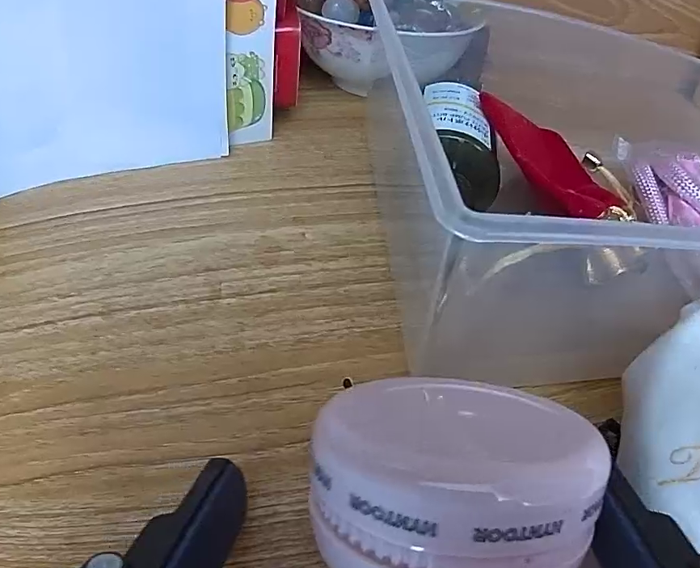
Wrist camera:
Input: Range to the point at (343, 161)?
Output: 22.2 cm.
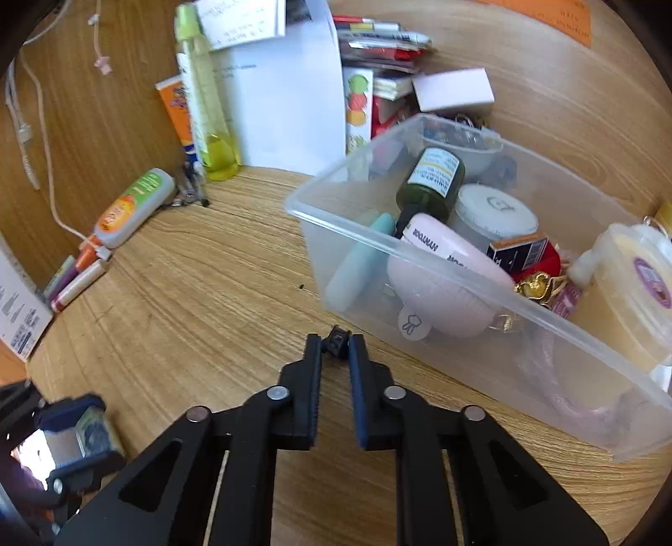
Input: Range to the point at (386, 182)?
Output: 15.6 cm.
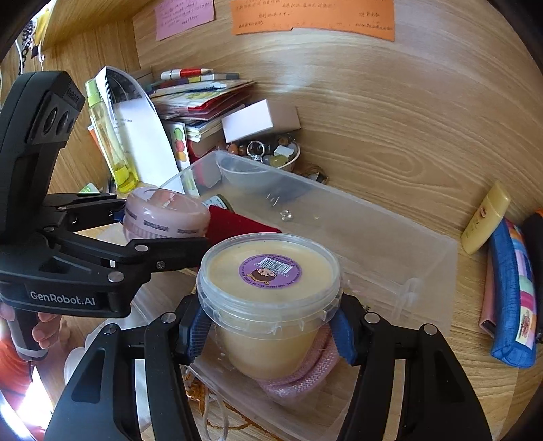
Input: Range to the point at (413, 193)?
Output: 23.3 cm.
